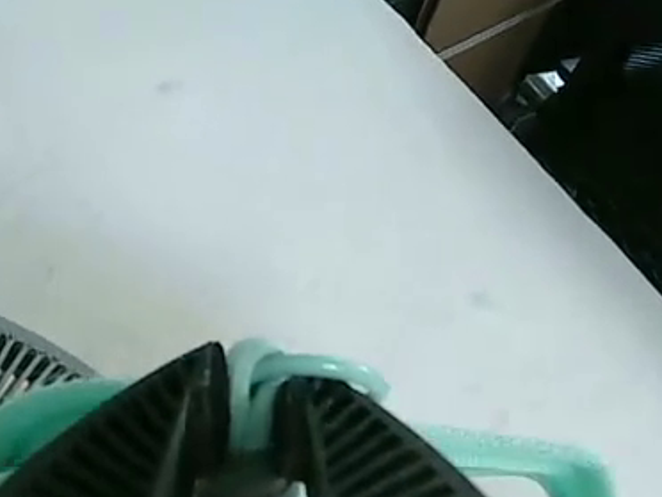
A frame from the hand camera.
| the surface at x=20, y=312 vs the surface at x=226, y=423 closest | surface at x=226, y=423 |
| the surface at x=226, y=423 / the surface at x=513, y=196 distance (cm) | 42 |
| shallower of the surface at x=413, y=348 and the surface at x=513, y=196 | surface at x=413, y=348 |
| nearest pick (the surface at x=77, y=6, the surface at x=584, y=84) | surface at x=77, y=6 |
| the surface at x=214, y=241 depth value (cm) | 43 |
| the surface at x=214, y=241 distance from the surface at x=77, y=6 (cm) | 19 |
| the surface at x=20, y=312 → the surface at x=413, y=348 length (cm) | 20 |
